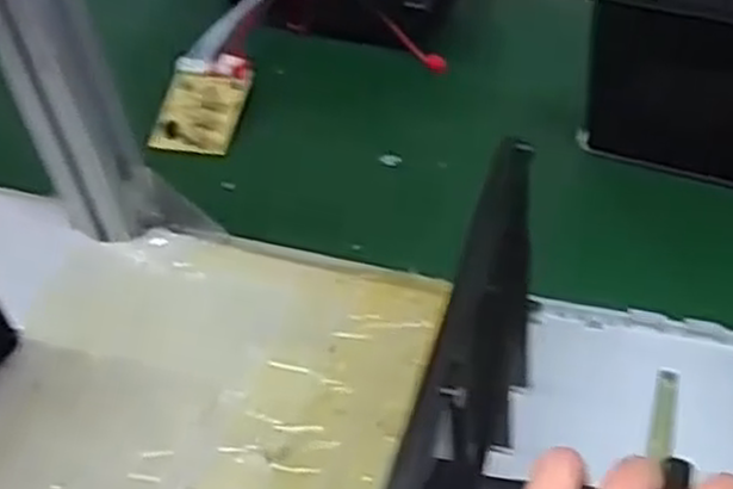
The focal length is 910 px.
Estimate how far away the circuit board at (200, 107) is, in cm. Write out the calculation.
Edges: (225, 56), (188, 154)
True size ≈ 8.3 cm
Size in the image = √((225 - 188)² + (154 - 56)²) = 105 px
Depth = focal length × true size / size in the image = 910 × 8.3 / 105 = 71.9 cm
